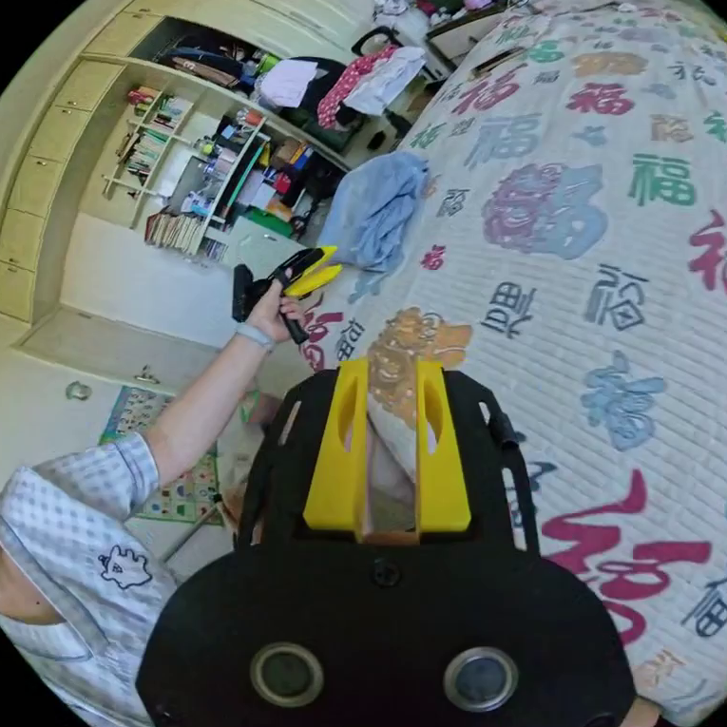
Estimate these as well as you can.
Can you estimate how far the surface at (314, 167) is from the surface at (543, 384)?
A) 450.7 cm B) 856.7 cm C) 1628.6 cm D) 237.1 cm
D
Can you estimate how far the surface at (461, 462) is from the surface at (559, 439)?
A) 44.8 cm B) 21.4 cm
B
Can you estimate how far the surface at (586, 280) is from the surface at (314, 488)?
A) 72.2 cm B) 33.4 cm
B
